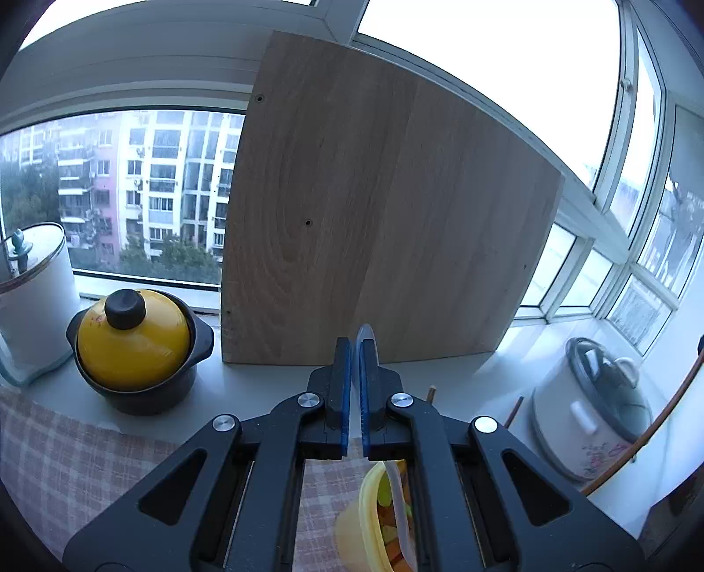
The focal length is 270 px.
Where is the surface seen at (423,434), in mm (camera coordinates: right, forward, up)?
(19, 62, -42)

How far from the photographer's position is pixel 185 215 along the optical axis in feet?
1.161

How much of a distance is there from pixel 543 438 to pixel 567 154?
26.45 inches

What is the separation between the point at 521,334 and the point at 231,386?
0.709 meters

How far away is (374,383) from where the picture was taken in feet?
0.280

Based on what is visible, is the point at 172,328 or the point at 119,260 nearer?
the point at 172,328

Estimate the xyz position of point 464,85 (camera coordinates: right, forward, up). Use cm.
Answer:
(18.2, 33.2, 31.5)

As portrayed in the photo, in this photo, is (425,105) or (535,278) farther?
(535,278)

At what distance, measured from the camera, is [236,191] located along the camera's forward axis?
0.247m

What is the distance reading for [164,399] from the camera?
216 mm

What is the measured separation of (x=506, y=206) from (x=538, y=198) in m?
0.094

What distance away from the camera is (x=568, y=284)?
2.315 feet

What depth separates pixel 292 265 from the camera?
0.992 feet

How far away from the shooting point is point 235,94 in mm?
235

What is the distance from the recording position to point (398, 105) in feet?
0.836

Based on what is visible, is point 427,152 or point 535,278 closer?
point 427,152

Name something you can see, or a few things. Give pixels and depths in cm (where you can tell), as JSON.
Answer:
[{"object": "translucent white plastic spoon", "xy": [398, 497]}, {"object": "checkered cloth", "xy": [66, 467]}, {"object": "big wooden board", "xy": [379, 220], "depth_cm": 31.2}]

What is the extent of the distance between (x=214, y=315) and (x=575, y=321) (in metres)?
1.301
